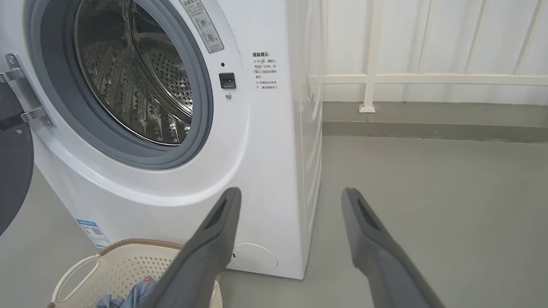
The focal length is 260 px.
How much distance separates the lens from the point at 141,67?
2.478 feet

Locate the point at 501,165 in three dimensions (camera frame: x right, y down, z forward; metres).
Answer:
(0.787, 0.042, 0.846)

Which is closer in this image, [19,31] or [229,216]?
[229,216]

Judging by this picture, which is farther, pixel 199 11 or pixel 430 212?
pixel 430 212

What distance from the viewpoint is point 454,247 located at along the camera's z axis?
59.9 centimetres

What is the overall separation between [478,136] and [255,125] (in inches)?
41.54

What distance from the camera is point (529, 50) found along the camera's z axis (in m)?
0.894

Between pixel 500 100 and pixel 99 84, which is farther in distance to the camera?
pixel 500 100

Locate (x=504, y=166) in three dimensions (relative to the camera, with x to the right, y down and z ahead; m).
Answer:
(0.792, 0.045, 0.838)

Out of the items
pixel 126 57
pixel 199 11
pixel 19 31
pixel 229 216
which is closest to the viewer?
pixel 229 216

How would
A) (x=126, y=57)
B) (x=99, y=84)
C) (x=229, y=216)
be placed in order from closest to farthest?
1. (x=229, y=216)
2. (x=99, y=84)
3. (x=126, y=57)

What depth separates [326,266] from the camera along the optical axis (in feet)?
1.964

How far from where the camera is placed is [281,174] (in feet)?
1.321

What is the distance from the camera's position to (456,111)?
3.589ft

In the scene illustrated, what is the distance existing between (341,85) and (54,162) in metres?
1.086

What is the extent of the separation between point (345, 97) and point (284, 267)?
0.939 metres

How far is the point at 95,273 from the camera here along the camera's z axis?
518 mm

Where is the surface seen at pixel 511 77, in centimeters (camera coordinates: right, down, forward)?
(93.6, -30.3, 95.0)

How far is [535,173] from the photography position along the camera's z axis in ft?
2.587

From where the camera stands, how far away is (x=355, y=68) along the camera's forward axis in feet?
3.664

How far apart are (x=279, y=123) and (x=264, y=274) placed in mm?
398

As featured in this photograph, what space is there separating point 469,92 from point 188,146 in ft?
4.235

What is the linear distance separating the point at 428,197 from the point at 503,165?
35.1 cm
